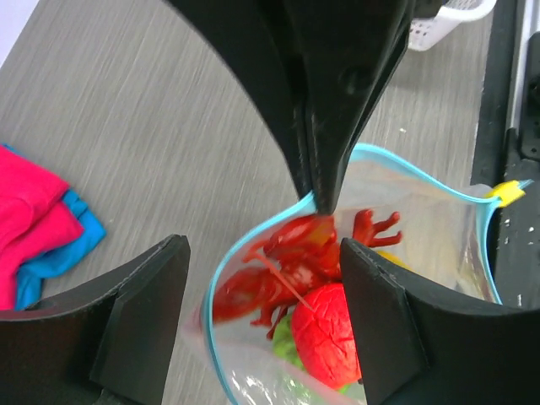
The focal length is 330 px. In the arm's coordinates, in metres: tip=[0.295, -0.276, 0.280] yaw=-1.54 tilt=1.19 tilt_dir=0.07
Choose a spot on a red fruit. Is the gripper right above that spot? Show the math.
Red fruit: pixel (321, 331)
Going straight down, the gripper lands at: (263, 244)
Offset right in the picture ≈ 0.031 m
Offset up in the picture ≈ -0.042 m
Picture right, in the arm's axes = (cos(yaw), sin(yaw)) = (cos(-1.54), sin(-1.54)) = (0.031, -1.000)
Picture up, in the arm's axes = (-sin(yaw), cos(yaw)) = (1.000, 0.031)
Move = offset right · picture right + offset up · picture up = 0.031 · (0.031, -1.000) + (-0.042) · (1.000, 0.031) = (-0.041, -0.032) m
New position = tip + move = (0.295, -0.276) + (-0.041, -0.032) = (0.254, -0.308) m
Distance to move = √((-0.041)² + (-0.032)²) = 0.052 m
Lined up (within 0.02 m)? 0.052 ≥ 0.02, so no
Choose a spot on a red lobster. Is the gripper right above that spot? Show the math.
Red lobster: pixel (305, 246)
Going straight down, the gripper lands at: (263, 244)
Offset right in the picture ≈ 0.020 m
Offset up in the picture ≈ 0.003 m
Picture right, in the arm's axes = (cos(yaw), sin(yaw)) = (cos(-1.54), sin(-1.54)) = (0.031, -1.000)
Picture up, in the arm's axes = (-sin(yaw), cos(yaw)) = (1.000, 0.031)
Move = offset right · picture right + offset up · picture up = 0.020 · (0.031, -1.000) + 0.003 · (1.000, 0.031) = (0.004, -0.020) m
New position = tip + move = (0.295, -0.276) + (0.004, -0.020) = (0.299, -0.296) m
Distance to move = √(0.004² + (-0.020)²) = 0.02040 m
Lined up (within 0.02 m)? 0.02040 ≥ 0.02, so no
